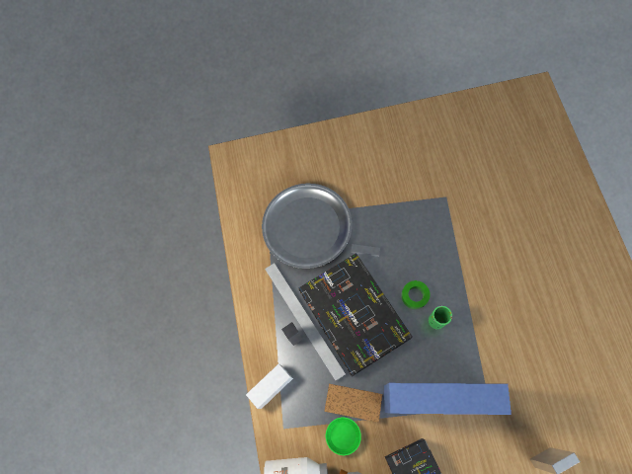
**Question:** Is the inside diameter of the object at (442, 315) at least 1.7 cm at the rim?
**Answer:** Yes

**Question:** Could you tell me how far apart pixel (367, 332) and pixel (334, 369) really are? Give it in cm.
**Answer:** 10.1 cm

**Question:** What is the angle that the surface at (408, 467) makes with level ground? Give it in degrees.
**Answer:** 0 deg

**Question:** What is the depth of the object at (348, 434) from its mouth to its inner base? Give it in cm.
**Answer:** 1.5 cm

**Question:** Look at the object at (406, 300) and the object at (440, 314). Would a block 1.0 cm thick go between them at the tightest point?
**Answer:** Yes

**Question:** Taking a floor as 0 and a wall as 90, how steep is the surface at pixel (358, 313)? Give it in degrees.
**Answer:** 0 deg

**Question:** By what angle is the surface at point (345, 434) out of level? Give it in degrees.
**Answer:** 0 deg

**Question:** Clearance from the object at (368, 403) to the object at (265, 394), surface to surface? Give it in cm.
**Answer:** 7.4 cm

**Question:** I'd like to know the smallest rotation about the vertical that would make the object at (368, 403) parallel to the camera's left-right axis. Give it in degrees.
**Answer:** 11 deg

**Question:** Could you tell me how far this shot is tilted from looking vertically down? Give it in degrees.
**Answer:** 19 deg

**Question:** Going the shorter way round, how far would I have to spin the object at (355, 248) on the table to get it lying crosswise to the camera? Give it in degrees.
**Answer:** 9 deg

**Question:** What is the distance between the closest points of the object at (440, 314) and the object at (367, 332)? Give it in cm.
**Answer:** 5.0 cm

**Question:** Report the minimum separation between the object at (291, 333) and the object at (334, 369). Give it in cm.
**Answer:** 1.0 cm

